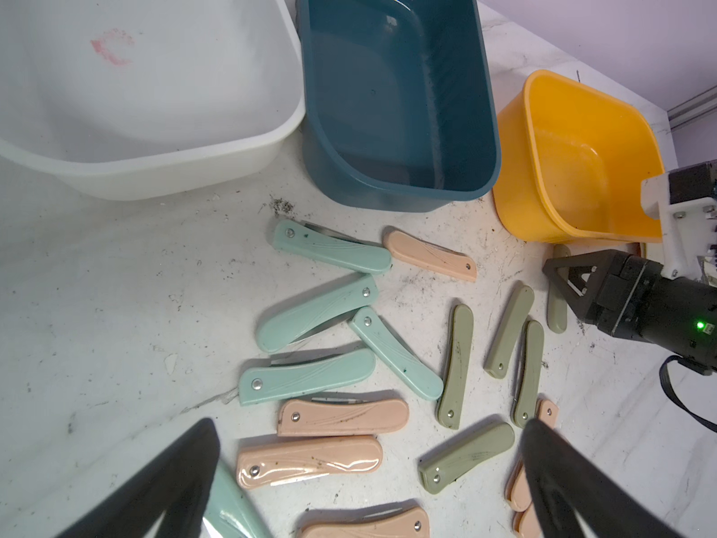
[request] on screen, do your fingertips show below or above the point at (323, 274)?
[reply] below
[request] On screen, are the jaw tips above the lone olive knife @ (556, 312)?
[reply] no
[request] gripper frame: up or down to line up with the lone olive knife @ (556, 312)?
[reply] down
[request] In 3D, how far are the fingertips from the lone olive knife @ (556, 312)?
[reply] approx. 31.7 centimetres
